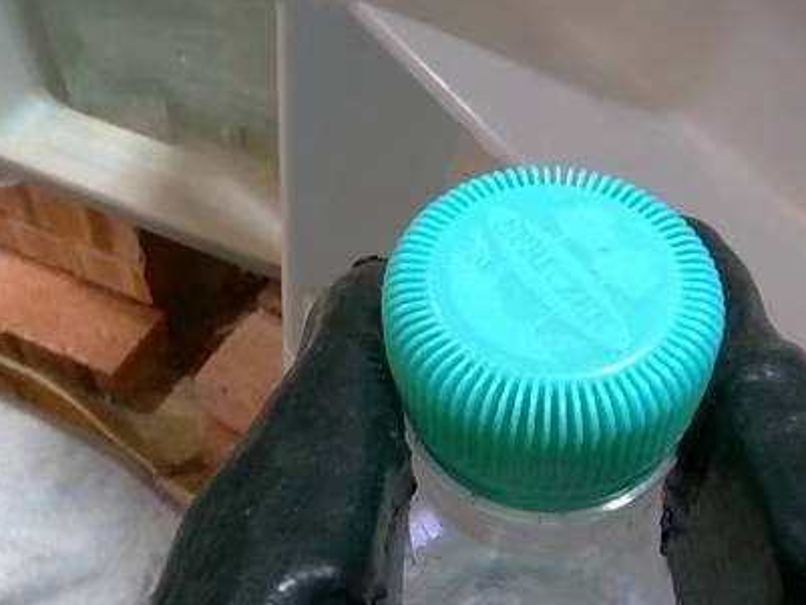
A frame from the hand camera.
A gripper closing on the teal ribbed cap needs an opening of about 2.9 centimetres.
